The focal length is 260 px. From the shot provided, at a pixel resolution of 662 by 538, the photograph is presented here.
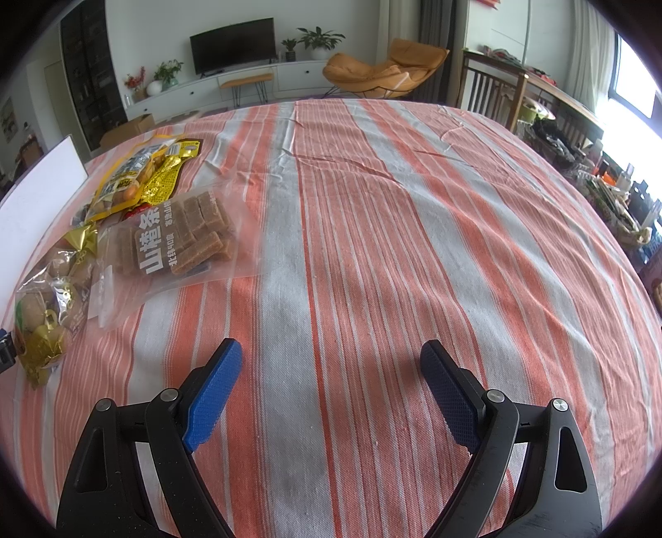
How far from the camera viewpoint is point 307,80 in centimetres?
184.3

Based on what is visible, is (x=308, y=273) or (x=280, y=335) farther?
(x=308, y=273)

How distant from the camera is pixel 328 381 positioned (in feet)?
0.32

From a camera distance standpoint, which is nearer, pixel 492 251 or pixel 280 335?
pixel 280 335

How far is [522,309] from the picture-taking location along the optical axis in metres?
0.11

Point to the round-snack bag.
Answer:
(46, 306)

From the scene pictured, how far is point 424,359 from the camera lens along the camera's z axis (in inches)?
3.73

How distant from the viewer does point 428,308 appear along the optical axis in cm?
11.5

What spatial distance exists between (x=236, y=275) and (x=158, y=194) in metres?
0.13

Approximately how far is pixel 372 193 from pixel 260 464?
17.2cm

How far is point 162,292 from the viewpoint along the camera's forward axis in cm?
12.3

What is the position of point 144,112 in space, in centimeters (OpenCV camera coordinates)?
(-189.9, -167.2, 172.7)

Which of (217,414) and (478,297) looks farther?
(478,297)

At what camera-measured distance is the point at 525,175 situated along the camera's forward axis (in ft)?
0.69

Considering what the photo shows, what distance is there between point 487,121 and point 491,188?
11.58 inches

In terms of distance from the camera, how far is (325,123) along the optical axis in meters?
0.27

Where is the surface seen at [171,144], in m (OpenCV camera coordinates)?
(-0.170, -0.140, 0.214)

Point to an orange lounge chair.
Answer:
(385,66)

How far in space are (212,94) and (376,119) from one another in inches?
95.53
